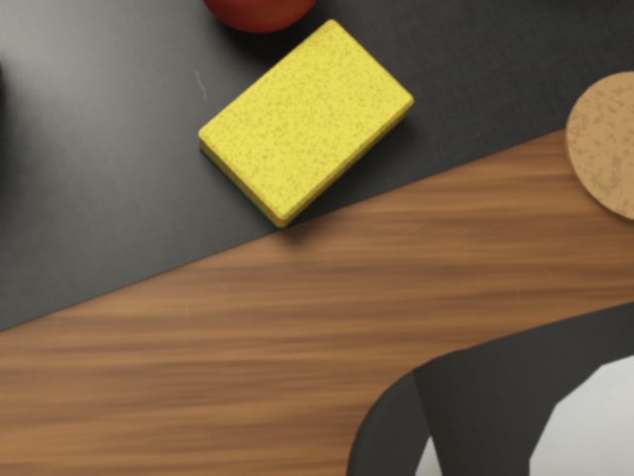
1. Please tell me the depth of the spot at pixel <350, 77> as seen from the camera.
The spot at pixel <350, 77> sits 0.50 metres from the camera.
2. Please tell me the depth of the sponge at <304, 124> as seen from the camera.
The sponge at <304, 124> sits 0.49 metres from the camera.
3. Please tell me the depth of the spot at pixel <407, 25> as seen from the camera.
The spot at pixel <407, 25> sits 0.54 metres from the camera.
4. Please tell me the depth of the spot at pixel <564, 348> as seen from the camera.
The spot at pixel <564, 348> sits 0.30 metres from the camera.
5. Please tell me the depth of the spot at pixel <433, 11> as seen from the camera.
The spot at pixel <433, 11> sits 0.54 metres from the camera.
6. Please tell me the depth of the spot at pixel <565, 307> as seen from the camera.
The spot at pixel <565, 307> sits 0.51 metres from the camera.
7. How far back is the spot at pixel <189, 99> relative to the spot at pixel <560, 433>, as seen by the camera?
The depth of the spot at pixel <189, 99> exceeds that of the spot at pixel <560, 433> by 0.23 metres.
8. Give an estimate of the distance between the spot at pixel <350, 77> and the sponge at <304, 124>.
The spot at pixel <350, 77> and the sponge at <304, 124> sit about 0.03 metres from each other.
